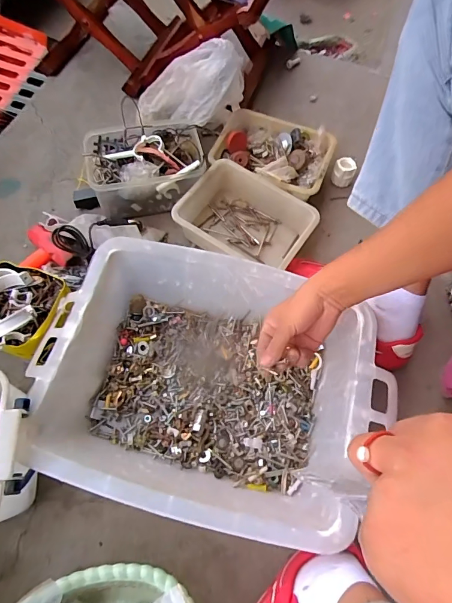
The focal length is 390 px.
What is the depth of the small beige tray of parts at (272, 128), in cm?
75.2
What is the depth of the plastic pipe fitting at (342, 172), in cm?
76.0
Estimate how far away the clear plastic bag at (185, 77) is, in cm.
73.4
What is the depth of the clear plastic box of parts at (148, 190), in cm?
72.6
